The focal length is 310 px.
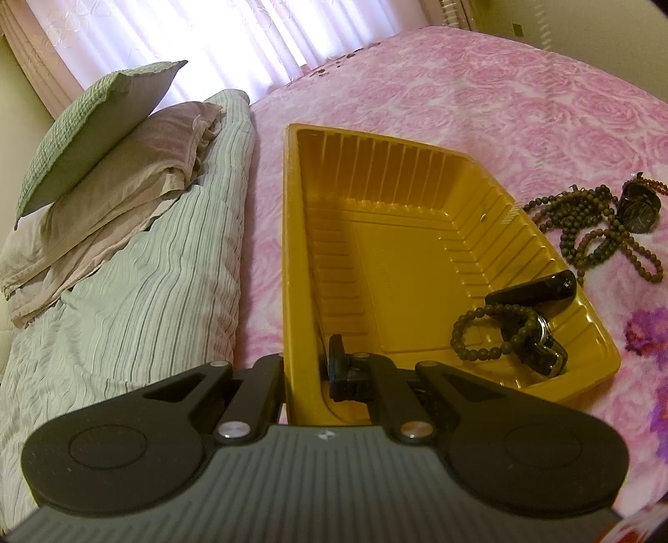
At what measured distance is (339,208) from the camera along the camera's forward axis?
29.3cm

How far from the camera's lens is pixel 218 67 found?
1490 millimetres

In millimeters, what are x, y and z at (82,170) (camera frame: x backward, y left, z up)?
(-453, 479, 188)

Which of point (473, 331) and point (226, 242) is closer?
point (473, 331)

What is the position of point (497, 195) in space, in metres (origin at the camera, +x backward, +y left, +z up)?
(-0.256, -0.160, 0.066)

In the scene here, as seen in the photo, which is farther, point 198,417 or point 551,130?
point 551,130

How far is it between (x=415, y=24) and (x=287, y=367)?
2.114m

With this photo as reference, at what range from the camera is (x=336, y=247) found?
0.253 m

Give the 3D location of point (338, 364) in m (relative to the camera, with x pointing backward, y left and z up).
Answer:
(-0.101, -0.004, -0.033)

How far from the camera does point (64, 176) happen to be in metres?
0.429

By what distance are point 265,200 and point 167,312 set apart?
307 mm

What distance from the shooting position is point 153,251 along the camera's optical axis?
0.377 metres

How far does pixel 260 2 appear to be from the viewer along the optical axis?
1.233m

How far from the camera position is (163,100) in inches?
60.66

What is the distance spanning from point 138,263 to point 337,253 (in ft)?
0.939

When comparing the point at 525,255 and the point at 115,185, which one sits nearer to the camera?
the point at 525,255

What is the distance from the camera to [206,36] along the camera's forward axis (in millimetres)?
1335

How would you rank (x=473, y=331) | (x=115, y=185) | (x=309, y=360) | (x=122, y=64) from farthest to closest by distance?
(x=122, y=64) → (x=115, y=185) → (x=473, y=331) → (x=309, y=360)

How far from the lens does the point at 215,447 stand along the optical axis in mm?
53

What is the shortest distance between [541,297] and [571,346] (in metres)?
0.043

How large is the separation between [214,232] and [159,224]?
121 millimetres

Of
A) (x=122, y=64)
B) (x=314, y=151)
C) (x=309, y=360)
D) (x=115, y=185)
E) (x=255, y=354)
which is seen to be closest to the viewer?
(x=309, y=360)

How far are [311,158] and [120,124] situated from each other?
0.422 m
